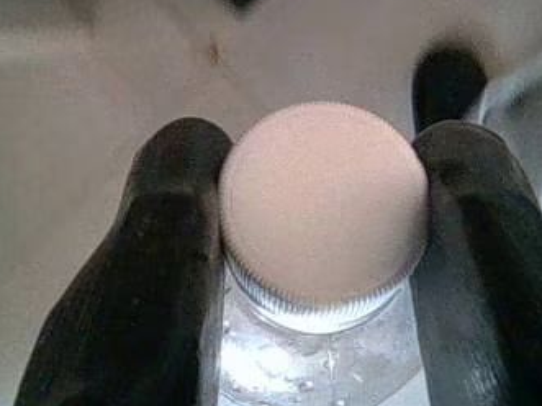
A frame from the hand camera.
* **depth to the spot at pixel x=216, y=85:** 63.5 cm
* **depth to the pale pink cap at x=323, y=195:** 8.6 cm
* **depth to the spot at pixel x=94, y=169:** 67.8 cm
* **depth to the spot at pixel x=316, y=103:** 9.1 cm
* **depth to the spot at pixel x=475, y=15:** 58.9 cm
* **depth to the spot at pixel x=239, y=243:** 8.3 cm
